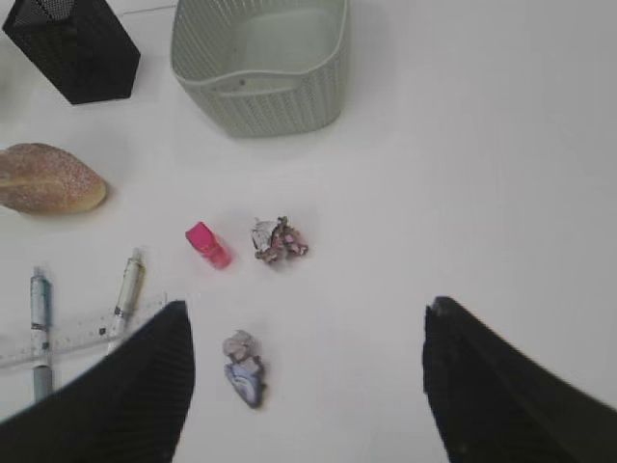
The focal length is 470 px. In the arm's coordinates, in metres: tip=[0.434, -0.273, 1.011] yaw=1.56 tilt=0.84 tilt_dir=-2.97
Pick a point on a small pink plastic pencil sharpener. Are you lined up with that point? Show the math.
Small pink plastic pencil sharpener: pixel (200, 236)
Spot straight below the gripper: (369, 376)
Error right in the picture ≈ -0.126 m
Error up in the picture ≈ 0.108 m
Picture right, in the arm's axes = (cos(yaw), sin(yaw)) = (cos(1.56), sin(1.56)) = (0.011, 1.000)
Picture up, in the arm's axes = (-sin(yaw), cos(yaw)) = (-1.000, 0.011)
Move = error right × picture right + error up × picture up = -0.126 × (0.011, 1.000) + 0.108 × (-1.000, 0.011) = (-0.109, -0.125) m
New position = tip + move = (0.434, -0.273) + (-0.109, -0.125) = (0.325, -0.398) m
Distance to move = √((-0.109)² + (-0.125)²) = 0.166 m
Lined up (within 0.02 m)? 0.166 ≥ 0.02, so no
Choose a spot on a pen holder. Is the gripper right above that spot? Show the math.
Pen holder: pixel (75, 40)
Spot straight below the gripper: (369, 376)
Error right in the picture ≈ -0.256 m
Error up in the picture ≈ 0.308 m
Picture right, in the arm's axes = (cos(yaw), sin(yaw)) = (cos(1.56), sin(1.56)) = (0.011, 1.000)
Picture up, in the arm's axes = (-sin(yaw), cos(yaw)) = (-1.000, 0.011)
Move = error right × picture right + error up × picture up = -0.256 × (0.011, 1.000) + 0.308 × (-1.000, 0.011) = (-0.311, -0.253) m
New position = tip + move = (0.434, -0.273) + (-0.311, -0.253) = (0.123, -0.526) m
Distance to move = √((-0.311)² + (-0.253)²) = 0.401 m
Lined up (within 0.02 m)? 0.401 ≥ 0.02, so no
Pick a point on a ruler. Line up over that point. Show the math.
Ruler: pixel (87, 332)
Spot straight below the gripper: (369, 376)
Error right in the picture ≈ -0.224 m
Error up in the picture ≈ 0.041 m
Picture right, in the arm's axes = (cos(yaw), sin(yaw)) = (cos(1.56), sin(1.56)) = (0.011, 1.000)
Picture up, in the arm's axes = (-sin(yaw), cos(yaw)) = (-1.000, 0.011)
Move = error right × picture right + error up × picture up = -0.224 × (0.011, 1.000) + 0.041 × (-1.000, 0.011) = (-0.043, -0.224) m
New position = tip + move = (0.434, -0.273) + (-0.043, -0.224) = (0.391, -0.497) m
Distance to move = √((-0.043)² + (-0.224)²) = 0.228 m
Lined up already (within 0.02 m)? 0.228 ≥ 0.02, so no
